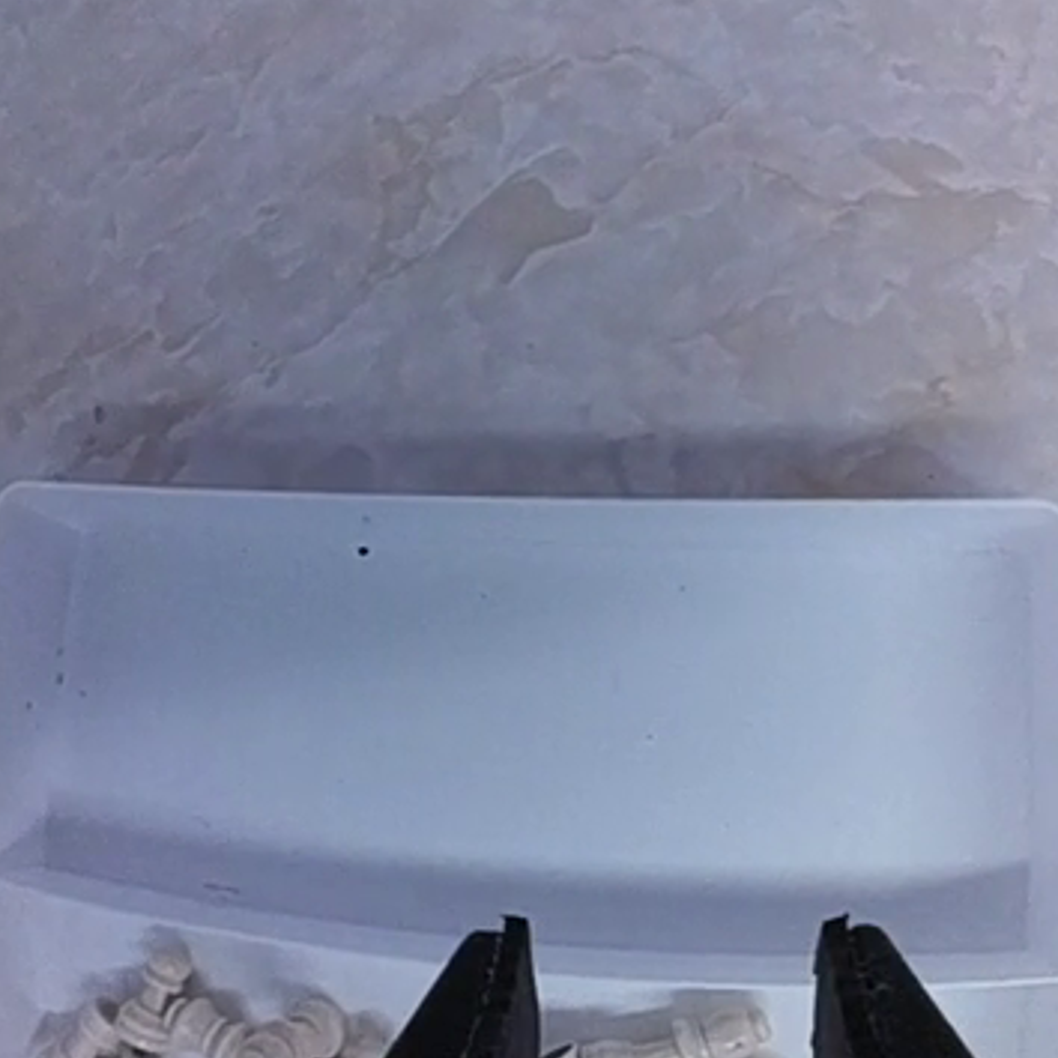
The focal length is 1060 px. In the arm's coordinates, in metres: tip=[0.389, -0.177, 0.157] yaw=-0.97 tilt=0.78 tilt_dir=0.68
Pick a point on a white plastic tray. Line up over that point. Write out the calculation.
White plastic tray: pixel (315, 733)
Where the gripper would land: (721, 868)
Gap right in the picture ≈ -0.101 m
Gap up in the picture ≈ 0.032 m
Picture right, in the arm's axes = (cos(yaw), sin(yaw)) = (cos(-0.97), sin(-0.97)) = (0.565, -0.825)
Picture up, in the arm's axes = (-sin(yaw), cos(yaw)) = (0.825, 0.565)
Move = gap right * picture right + gap up * picture up = -0.101 * (0.565, -0.825) + 0.032 * (0.825, 0.565) = (-0.031, 0.101) m
New position = tip + move = (0.389, -0.177) + (-0.031, 0.101) = (0.358, -0.076) m
Length of the move = sqrt((-0.031)^2 + 0.101^2) = 0.106 m
Lined up to begin with (within 0.02 m)? 0.106 >= 0.02, so no
